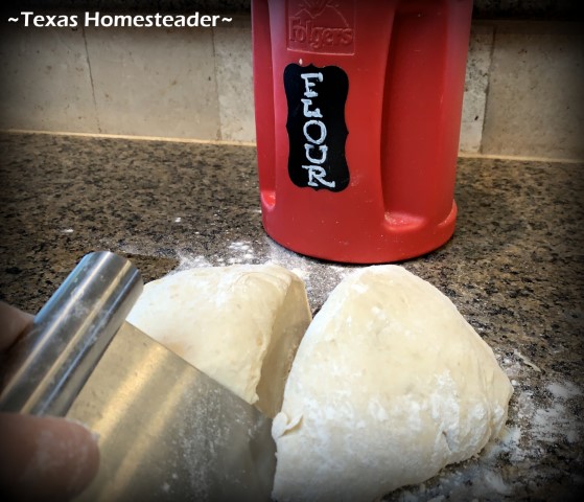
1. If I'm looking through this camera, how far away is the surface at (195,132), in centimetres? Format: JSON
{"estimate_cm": 94.7}
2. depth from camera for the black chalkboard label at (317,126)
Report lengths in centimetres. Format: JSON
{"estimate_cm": 65.4}
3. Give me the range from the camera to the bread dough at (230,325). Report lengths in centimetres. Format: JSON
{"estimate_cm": 53.4}
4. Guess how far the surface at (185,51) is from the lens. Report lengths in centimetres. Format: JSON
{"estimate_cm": 89.7}
